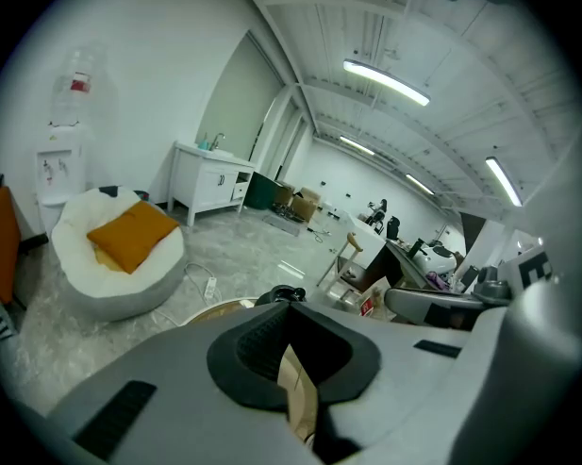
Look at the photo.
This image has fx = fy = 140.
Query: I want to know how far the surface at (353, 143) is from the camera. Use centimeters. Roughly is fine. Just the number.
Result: 365
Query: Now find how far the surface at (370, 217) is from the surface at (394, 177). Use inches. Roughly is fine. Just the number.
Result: 68
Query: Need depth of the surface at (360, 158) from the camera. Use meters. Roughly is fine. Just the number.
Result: 4.20
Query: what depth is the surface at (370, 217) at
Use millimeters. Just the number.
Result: 4040
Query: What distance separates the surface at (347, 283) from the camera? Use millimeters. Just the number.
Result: 988
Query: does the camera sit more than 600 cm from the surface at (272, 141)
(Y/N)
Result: N.
